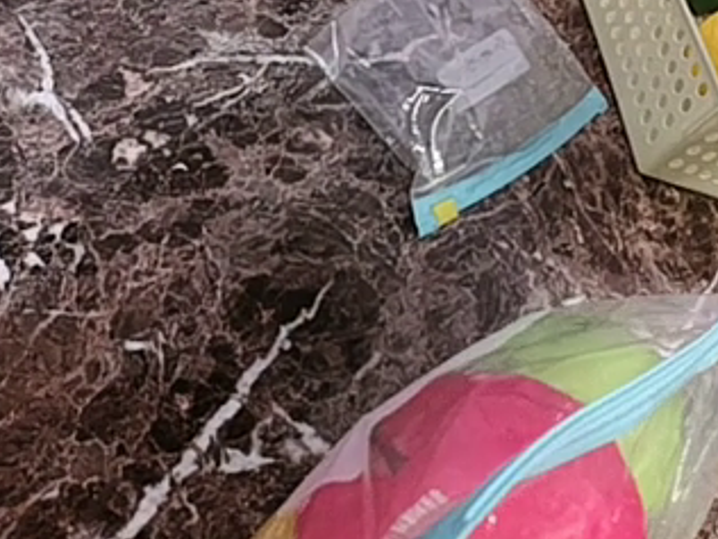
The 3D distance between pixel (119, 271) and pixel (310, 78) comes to 144 mm.
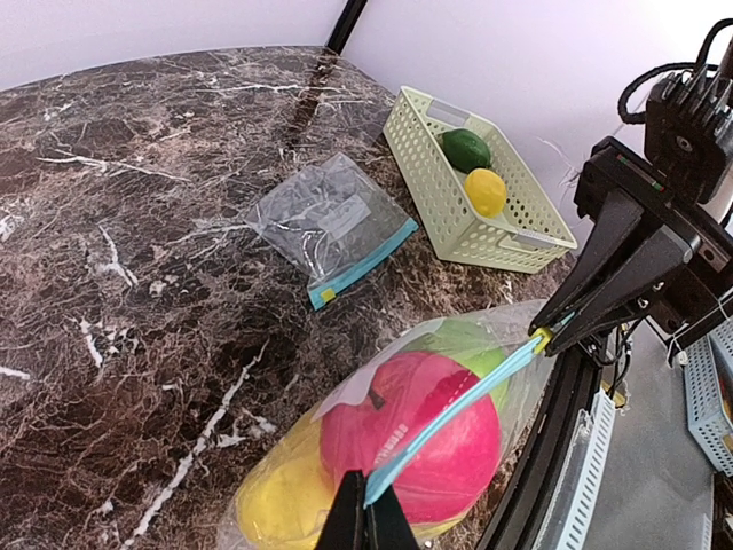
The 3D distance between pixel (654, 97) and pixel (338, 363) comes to 281 mm.
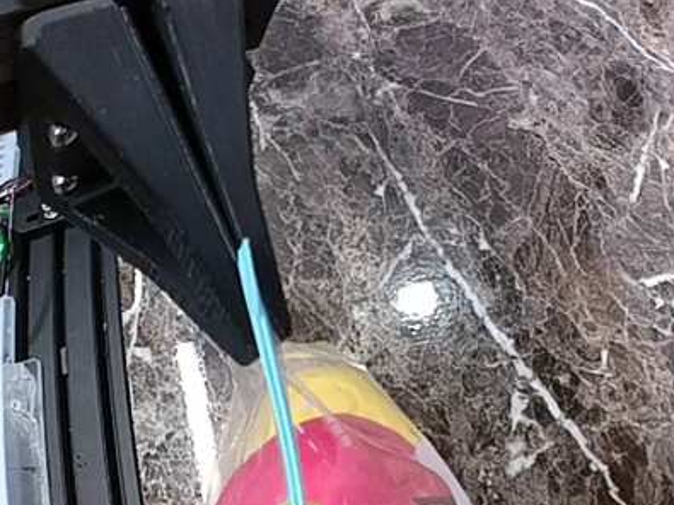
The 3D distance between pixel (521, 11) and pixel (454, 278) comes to 241 mm.
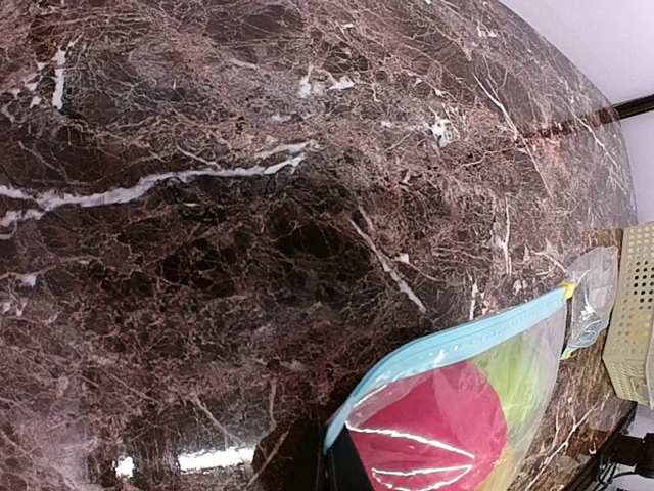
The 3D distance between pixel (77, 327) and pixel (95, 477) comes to 84 mm.
